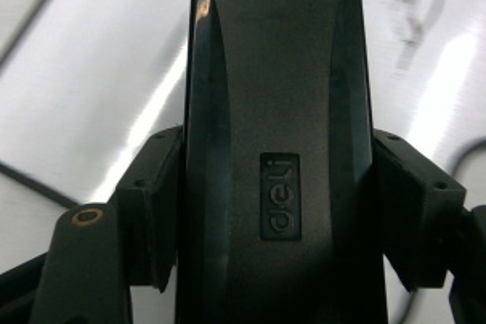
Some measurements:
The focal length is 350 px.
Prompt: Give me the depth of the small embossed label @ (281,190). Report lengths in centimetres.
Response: 7.7 cm.

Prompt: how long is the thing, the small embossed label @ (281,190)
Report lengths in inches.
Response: 0.7 in.

